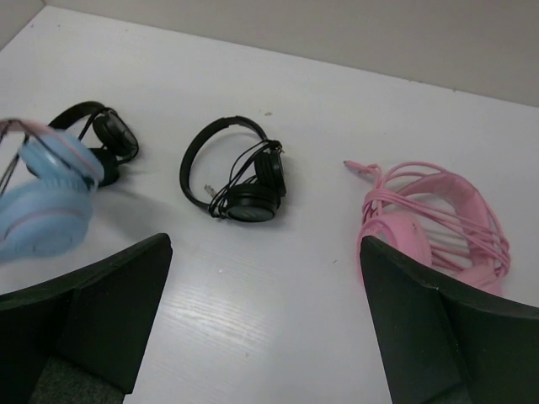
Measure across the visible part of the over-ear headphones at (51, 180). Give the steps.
Actual size ≈ 13.3 cm
Opposite edges: (51, 129), (51, 255)
Apparent size = 255 − 129 = 126 px
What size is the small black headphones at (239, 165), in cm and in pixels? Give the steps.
Actual size ≈ 14.7 cm
Opposite edges: (214, 216), (259, 126)
Apparent size = √((259 − 214)² + (216 − 126)²) = 101 px
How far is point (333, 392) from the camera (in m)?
0.373
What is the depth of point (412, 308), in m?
0.093
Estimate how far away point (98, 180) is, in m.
0.369
